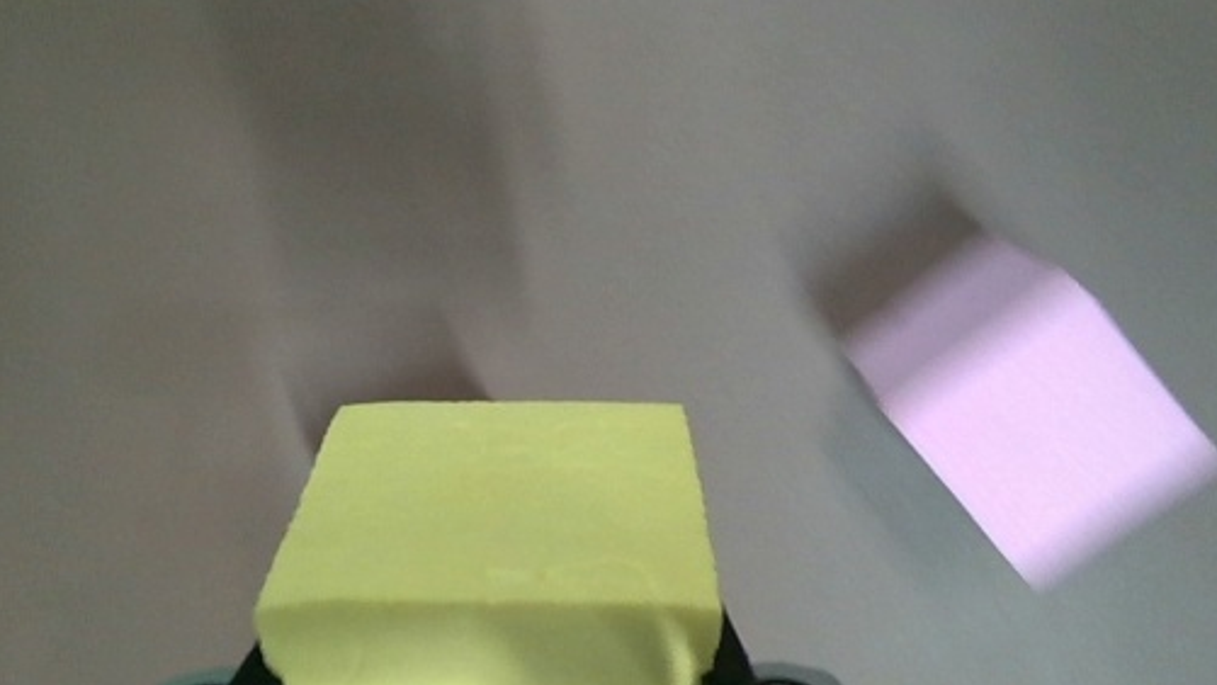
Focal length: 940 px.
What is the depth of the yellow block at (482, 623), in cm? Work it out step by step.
Actual size ≈ 5.7 cm
Edges: (258, 623), (720, 623)
Apparent size = 720 − 258 = 462 px
Depth = focal length × actual size ÷ apparent size = 940 × 5.7 ÷ 462 = 11.6 cm
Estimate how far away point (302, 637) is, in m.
0.12
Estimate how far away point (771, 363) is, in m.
0.31
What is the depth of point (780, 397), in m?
0.31
